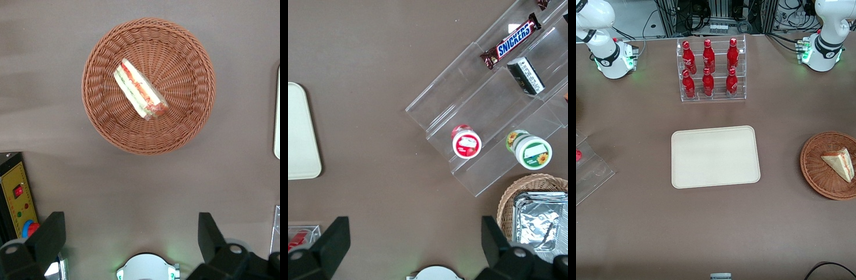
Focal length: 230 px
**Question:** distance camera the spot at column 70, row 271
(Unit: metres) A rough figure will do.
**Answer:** Around 0.73 metres.

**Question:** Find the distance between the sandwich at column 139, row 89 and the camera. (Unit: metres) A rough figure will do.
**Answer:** I'd estimate 0.45 metres.

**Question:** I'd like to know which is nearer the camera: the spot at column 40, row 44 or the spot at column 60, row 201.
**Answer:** I'd say the spot at column 40, row 44.

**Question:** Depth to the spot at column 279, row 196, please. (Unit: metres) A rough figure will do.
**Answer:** Depth: 0.62 metres.

